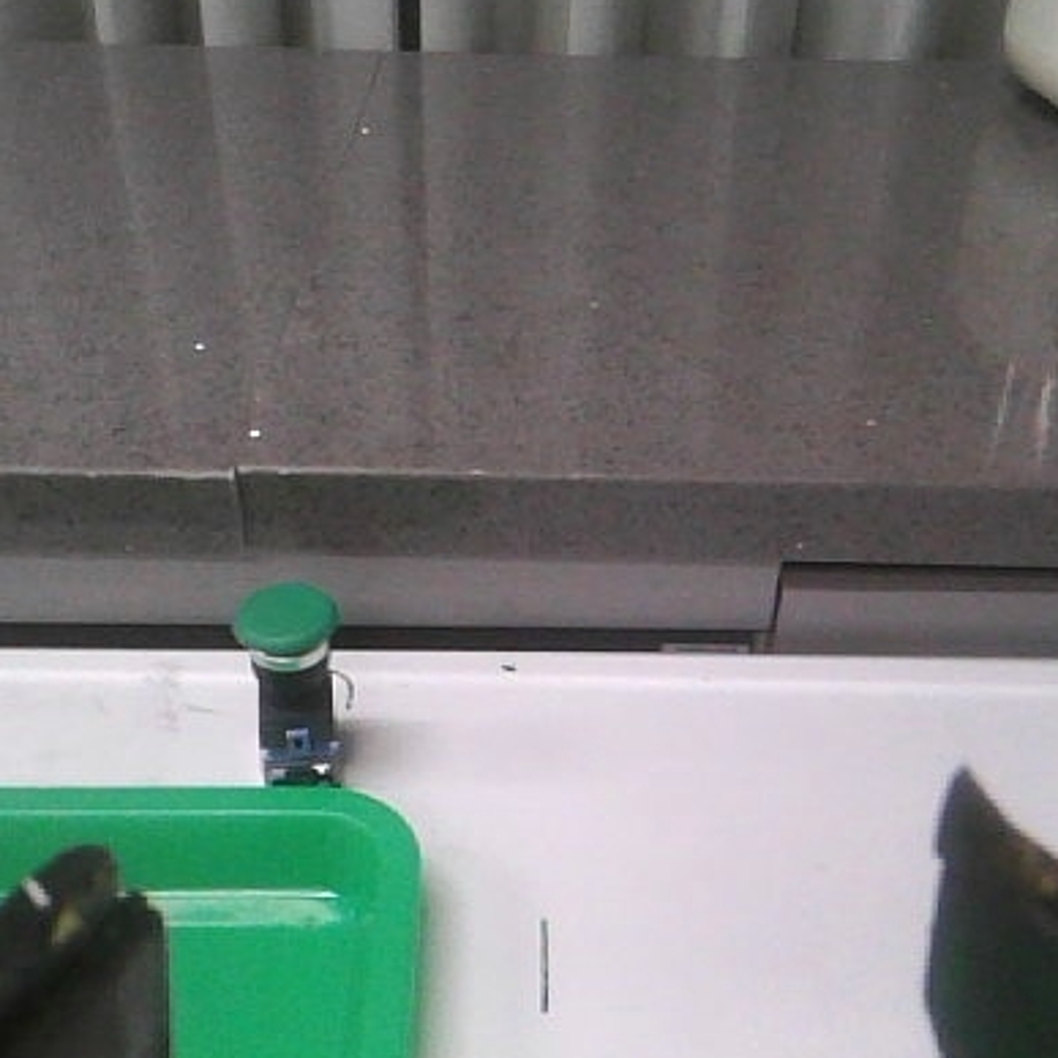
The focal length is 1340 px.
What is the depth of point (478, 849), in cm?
49.8
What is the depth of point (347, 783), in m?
0.525
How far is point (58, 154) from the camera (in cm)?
84.6
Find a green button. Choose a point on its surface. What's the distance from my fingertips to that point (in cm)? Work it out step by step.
Where the fingertips would meet: pixel (544, 934), depth: about 11.7 cm
Green button: pixel (284, 617), depth: about 49.2 cm
Ahead = object depth - fingertip depth = 49.2 - 11.7 = 37.5 cm
Right of the fingertips: about -8.6 cm
Down from the fingertips: about -1.3 cm
Total distance = sqrt(ahead^2 + right^2 + down^2) = sqrt(37.5^2 + (-8.6)^2 + (-1.3)^2) = 38.5 cm
